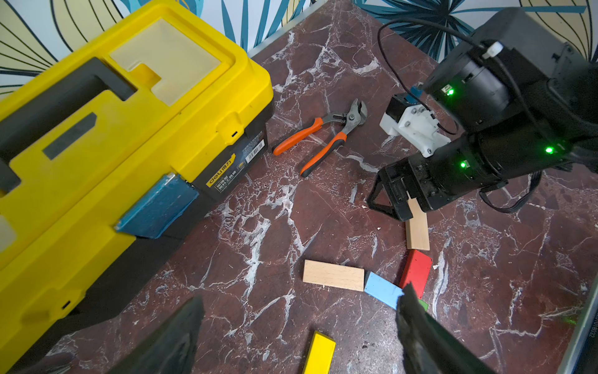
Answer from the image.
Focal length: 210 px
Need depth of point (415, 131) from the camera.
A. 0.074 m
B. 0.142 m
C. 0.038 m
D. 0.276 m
D

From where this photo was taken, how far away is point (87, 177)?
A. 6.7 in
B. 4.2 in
A

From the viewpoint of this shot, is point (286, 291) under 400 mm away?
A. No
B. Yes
B

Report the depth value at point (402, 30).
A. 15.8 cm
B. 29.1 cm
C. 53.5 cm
C

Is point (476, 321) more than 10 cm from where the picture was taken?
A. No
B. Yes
B

